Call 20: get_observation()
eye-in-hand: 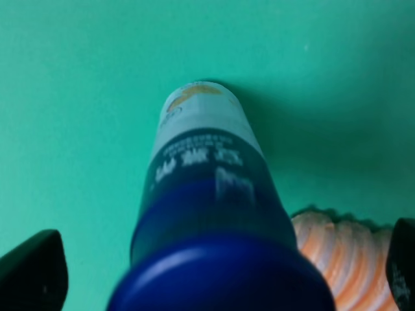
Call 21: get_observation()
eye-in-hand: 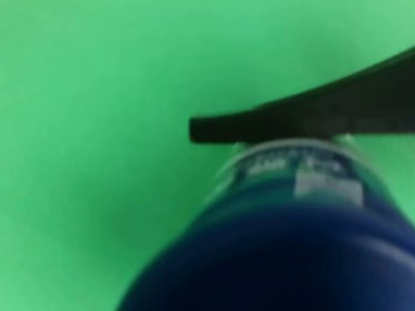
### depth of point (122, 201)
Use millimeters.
374

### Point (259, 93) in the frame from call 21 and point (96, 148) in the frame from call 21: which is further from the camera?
point (259, 93) in the frame from call 21

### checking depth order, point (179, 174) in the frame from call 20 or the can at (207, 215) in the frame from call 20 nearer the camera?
can at (207, 215) in the frame from call 20

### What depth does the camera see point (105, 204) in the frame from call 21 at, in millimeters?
369

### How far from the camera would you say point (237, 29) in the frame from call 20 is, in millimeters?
231

